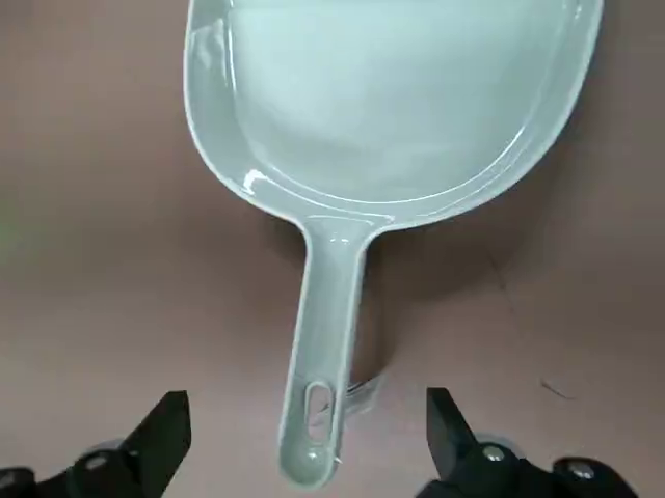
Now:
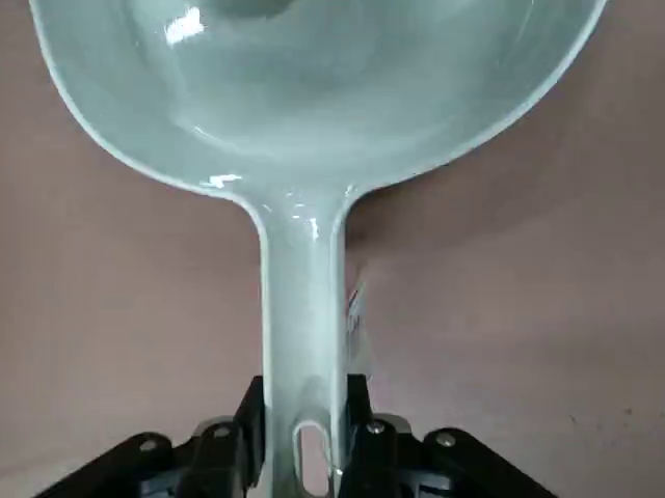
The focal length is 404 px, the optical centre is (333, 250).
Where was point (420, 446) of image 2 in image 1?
on the gripper
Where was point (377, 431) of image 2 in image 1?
on the gripper
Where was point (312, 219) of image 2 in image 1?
moved
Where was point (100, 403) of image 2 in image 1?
out of view
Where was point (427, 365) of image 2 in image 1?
out of view
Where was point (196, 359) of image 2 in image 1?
out of view
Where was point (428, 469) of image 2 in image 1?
on the gripper
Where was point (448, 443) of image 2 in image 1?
on the gripper
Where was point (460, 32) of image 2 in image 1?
out of view
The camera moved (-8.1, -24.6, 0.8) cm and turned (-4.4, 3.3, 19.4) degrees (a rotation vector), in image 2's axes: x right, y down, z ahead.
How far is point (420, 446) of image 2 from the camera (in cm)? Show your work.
In image 1: it moves with the camera, so can't triangulate
Estimated depth: about 10.7 cm
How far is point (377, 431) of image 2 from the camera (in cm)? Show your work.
In image 1: it moves with the camera, so can't triangulate
Estimated depth: about 10.5 cm
